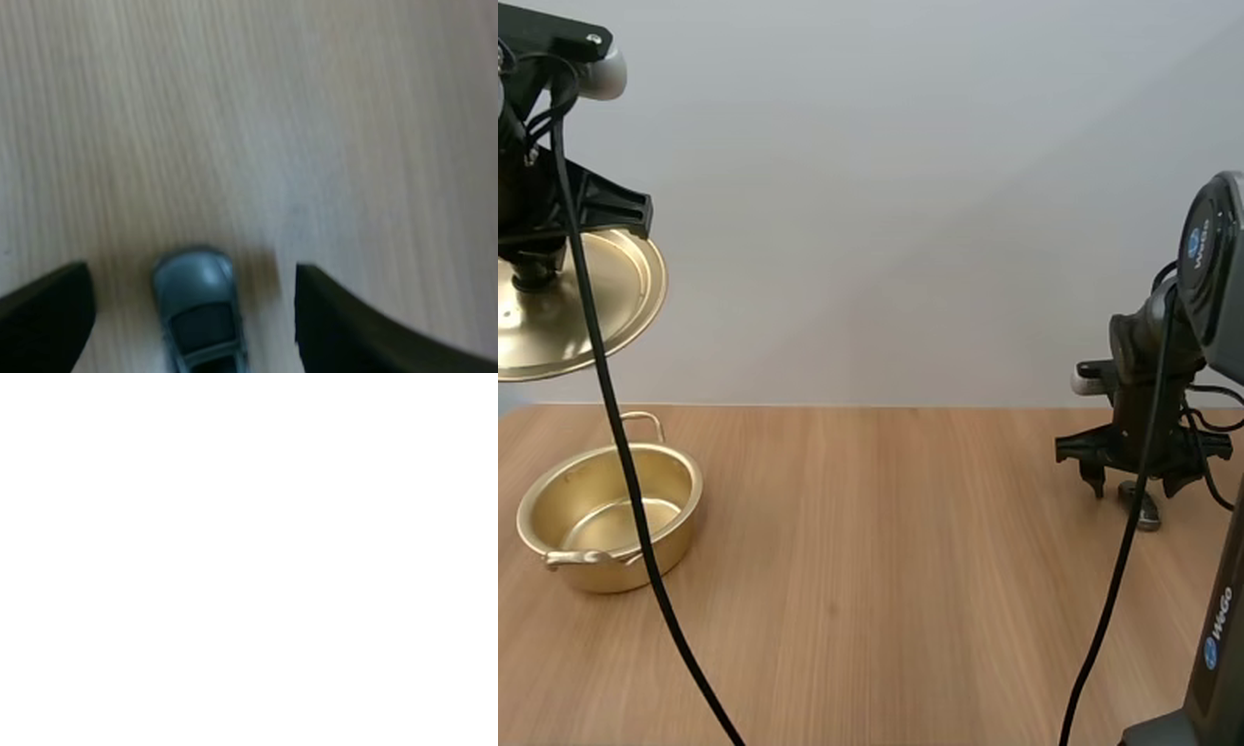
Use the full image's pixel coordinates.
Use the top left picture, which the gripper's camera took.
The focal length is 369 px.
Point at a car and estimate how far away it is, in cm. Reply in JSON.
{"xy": [199, 319], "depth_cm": 10.8}
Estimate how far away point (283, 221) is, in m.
0.134
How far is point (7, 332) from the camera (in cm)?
7.4
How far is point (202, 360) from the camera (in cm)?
10.5
